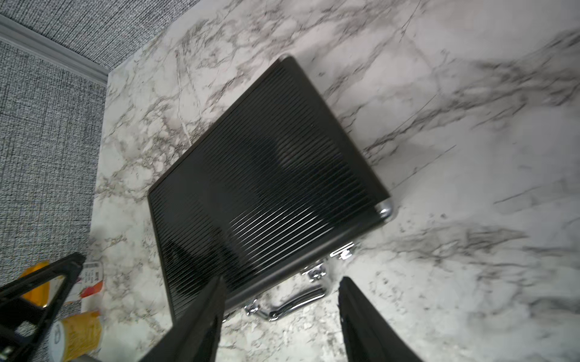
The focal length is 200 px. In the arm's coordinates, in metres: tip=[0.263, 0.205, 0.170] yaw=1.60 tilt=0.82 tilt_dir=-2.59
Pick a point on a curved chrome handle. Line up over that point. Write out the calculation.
Curved chrome handle: pixel (313, 294)
Spot straight below the gripper: (349, 256)
Offset right in the image ≈ -0.044 m
Offset up in the image ≈ -0.043 m
Image right, in the arm's axes = (cos(yaw), sin(yaw)) = (cos(1.60), sin(1.60)) = (-0.029, 1.000)
Image up, in the arm's axes = (-sin(yaw), cos(yaw)) = (-1.000, -0.029)
Move = offset right * image right + offset up * image up = -0.044 * (-0.029, 1.000) + (-0.043) * (-1.000, -0.029) = (0.044, -0.043) m
New position = tip + move = (0.263, 0.205) + (0.044, -0.043) = (0.307, 0.162) m
Distance to move = sqrt(0.044^2 + (-0.043)^2) = 0.062 m
Already lined up (within 0.02 m)? 0.062 >= 0.02, so no
